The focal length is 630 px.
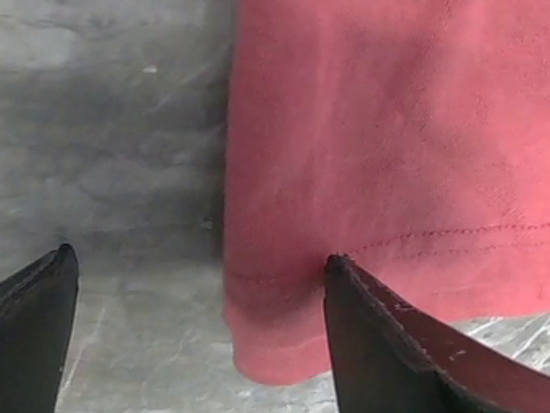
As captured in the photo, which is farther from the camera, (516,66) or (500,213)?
(500,213)

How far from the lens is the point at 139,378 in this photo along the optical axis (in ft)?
0.601

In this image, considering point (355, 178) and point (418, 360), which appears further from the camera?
point (355, 178)

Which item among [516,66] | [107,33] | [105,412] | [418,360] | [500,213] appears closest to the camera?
[418,360]

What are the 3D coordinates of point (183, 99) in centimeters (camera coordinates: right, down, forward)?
(-1.9, -2.2, 12.8)

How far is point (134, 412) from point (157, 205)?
0.083m

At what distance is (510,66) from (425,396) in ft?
0.285

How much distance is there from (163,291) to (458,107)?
0.277ft

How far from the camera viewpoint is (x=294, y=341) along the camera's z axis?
0.172 m

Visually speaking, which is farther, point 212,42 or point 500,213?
point 500,213

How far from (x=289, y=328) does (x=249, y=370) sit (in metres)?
0.021

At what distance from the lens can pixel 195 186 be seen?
143 mm

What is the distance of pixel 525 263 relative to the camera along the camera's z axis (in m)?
0.177

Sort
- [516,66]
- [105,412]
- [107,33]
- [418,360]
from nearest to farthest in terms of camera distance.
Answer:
1. [418,360]
2. [107,33]
3. [516,66]
4. [105,412]

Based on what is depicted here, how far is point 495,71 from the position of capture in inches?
5.42

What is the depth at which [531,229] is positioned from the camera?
0.556ft

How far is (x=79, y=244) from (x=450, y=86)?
0.297 ft

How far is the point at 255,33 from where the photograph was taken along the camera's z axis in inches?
4.72

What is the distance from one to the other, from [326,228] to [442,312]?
54 millimetres

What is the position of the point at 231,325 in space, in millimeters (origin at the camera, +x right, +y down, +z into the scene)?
(-12, 31, 167)

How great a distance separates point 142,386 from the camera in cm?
18.6

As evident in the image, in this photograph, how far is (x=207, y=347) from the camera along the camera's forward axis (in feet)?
0.596

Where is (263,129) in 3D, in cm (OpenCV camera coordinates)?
(-0.3, -1.6, 13.1)
